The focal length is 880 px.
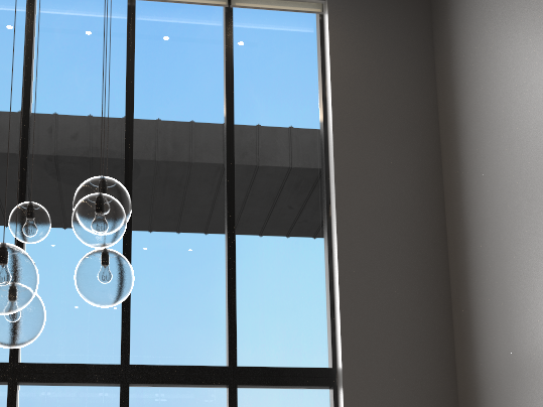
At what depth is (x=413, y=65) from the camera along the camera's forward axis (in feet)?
26.6

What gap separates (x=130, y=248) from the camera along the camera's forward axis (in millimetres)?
7189

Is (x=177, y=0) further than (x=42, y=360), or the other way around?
(x=177, y=0)

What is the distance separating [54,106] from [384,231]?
2.98 m

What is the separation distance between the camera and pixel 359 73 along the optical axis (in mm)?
7982

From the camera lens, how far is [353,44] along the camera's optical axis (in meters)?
8.08

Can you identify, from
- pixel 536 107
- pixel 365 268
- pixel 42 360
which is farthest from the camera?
pixel 365 268

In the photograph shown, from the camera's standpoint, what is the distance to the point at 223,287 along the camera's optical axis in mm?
7304

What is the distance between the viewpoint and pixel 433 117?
26.1 ft

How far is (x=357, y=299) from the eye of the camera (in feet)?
23.5

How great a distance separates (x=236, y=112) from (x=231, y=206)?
3.05ft

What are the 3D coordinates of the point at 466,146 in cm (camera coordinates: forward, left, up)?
(726, -156, 44)

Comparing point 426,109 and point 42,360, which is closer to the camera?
point 42,360

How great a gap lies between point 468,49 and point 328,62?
1.24 meters

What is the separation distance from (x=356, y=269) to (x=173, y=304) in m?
1.53

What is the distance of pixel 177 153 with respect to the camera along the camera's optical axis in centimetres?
770

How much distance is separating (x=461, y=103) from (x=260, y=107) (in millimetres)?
1739

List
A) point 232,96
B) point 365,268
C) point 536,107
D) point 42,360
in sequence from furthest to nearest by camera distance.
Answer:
point 232,96, point 365,268, point 42,360, point 536,107

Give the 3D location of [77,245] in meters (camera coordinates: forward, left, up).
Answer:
(7.23, 1.59, -0.34)

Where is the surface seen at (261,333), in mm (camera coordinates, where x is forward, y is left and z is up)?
(7205, 82, -1071)

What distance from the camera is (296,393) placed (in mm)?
7065

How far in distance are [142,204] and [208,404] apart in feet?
5.84
